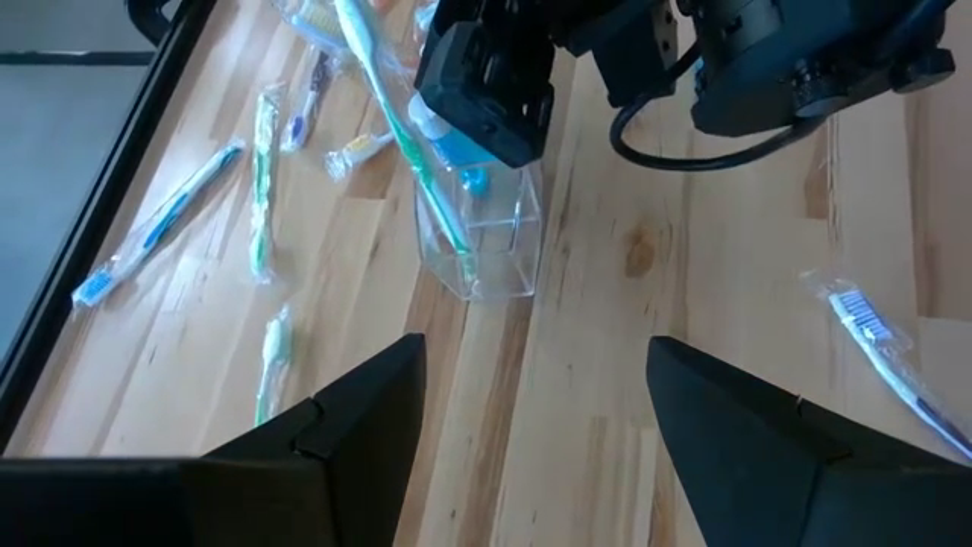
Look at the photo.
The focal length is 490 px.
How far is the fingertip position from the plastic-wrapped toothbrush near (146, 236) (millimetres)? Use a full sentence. The plastic-wrapped toothbrush near (146, 236) lies roughly 449 mm from the fingertips.
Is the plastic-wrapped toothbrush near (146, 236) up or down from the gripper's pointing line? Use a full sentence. To aim directly at the plastic-wrapped toothbrush near (146, 236), the end effector must shift, in its own frame, down.
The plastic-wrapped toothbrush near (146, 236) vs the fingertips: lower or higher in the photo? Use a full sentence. In the photo, the plastic-wrapped toothbrush near (146, 236) appears higher than the fingertips.
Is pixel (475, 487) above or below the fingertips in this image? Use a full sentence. Pixel (475, 487) appears below the fingertips in the image.
